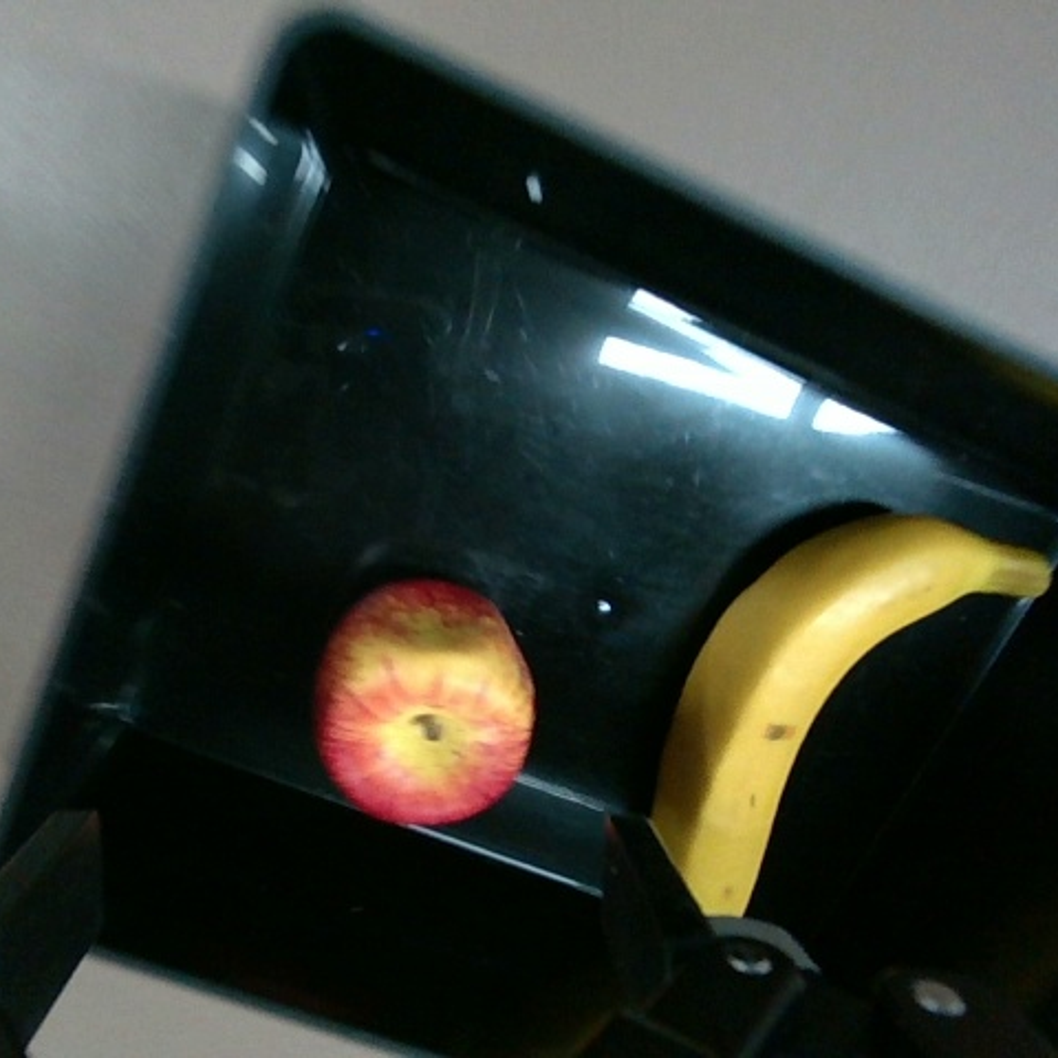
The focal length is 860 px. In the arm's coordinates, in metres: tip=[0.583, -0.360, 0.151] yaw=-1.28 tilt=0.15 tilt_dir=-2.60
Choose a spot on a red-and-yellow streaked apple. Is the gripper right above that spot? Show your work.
Red-and-yellow streaked apple: pixel (426, 699)
Spot straight below the gripper: (359, 674)
Gap right in the picture ≈ 0.020 m
Gap up in the picture ≈ -0.007 m
Picture right, in the arm's axes = (cos(yaw), sin(yaw)) = (cos(-1.28), sin(-1.28)) = (0.287, -0.958)
Picture up, in the arm's axes = (-sin(yaw), cos(yaw)) = (0.958, 0.287)
Move = gap right * picture right + gap up * picture up = 0.020 * (0.287, -0.958) + (-0.007) * (0.958, 0.287) = (-0.001, -0.021) m
Goal = tip + move = (0.583, -0.360) + (-0.001, -0.021) = (0.582, -0.381) m
Distance to move = sqrt((-0.001)^2 + (-0.021)^2) = 0.021 m
Lined up (within 0.02 m)? 0.021 >= 0.02, so no
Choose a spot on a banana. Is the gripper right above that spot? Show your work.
Banana: pixel (867, 578)
Spot straight below the gripper: (359, 674)
Gap right in the picture ≈ 0.168 m
Gap up in the picture ≈ 0.018 m
Picture right, in the arm's axes = (cos(yaw), sin(yaw)) = (cos(-1.28), sin(-1.28)) = (0.287, -0.958)
Picture up, in the arm's axes = (-sin(yaw), cos(yaw)) = (0.958, 0.287)
Move = gap right * picture right + gap up * picture up = 0.168 * (0.287, -0.958) + 0.018 * (0.958, 0.287) = (0.065, -0.156) m
Goal = tip + move = (0.583, -0.360) + (0.065, -0.156) = (0.648, -0.516) m
Distance to move = sqrt(0.065^2 + (-0.156)^2) = 0.169 m
Lined up (within 0.02 m)? 0.169 >= 0.02, so no
